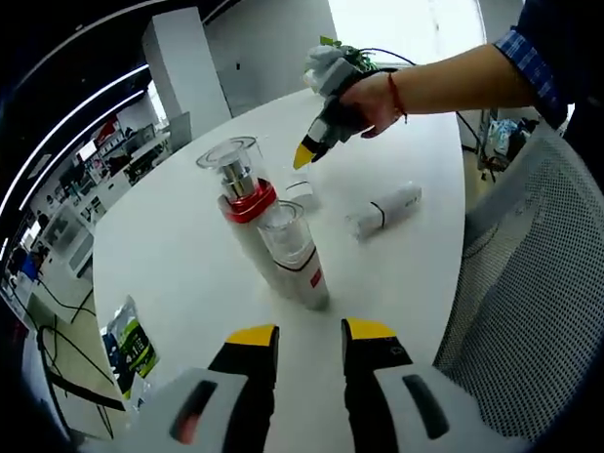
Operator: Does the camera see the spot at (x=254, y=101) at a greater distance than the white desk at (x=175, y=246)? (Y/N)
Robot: Y
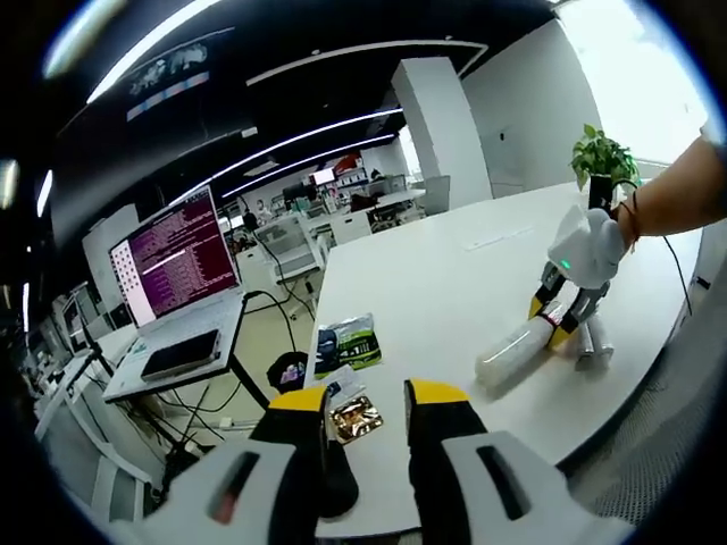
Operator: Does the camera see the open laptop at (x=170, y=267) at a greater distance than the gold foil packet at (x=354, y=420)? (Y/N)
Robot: Y
